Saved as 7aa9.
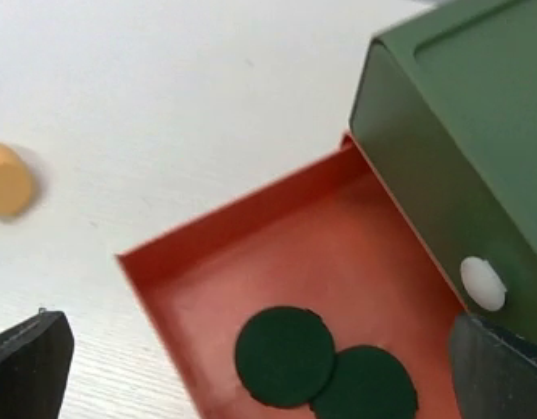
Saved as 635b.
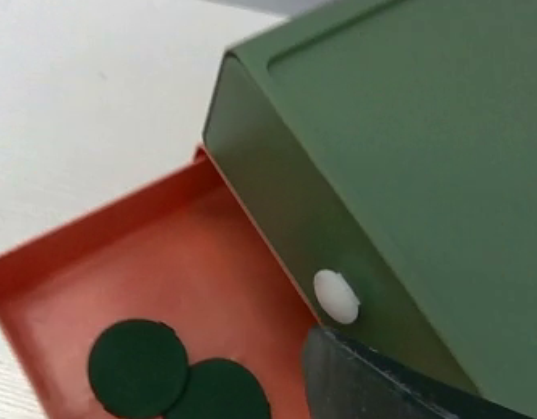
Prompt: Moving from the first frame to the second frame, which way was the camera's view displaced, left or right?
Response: right

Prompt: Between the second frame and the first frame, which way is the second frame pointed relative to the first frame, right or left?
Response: right

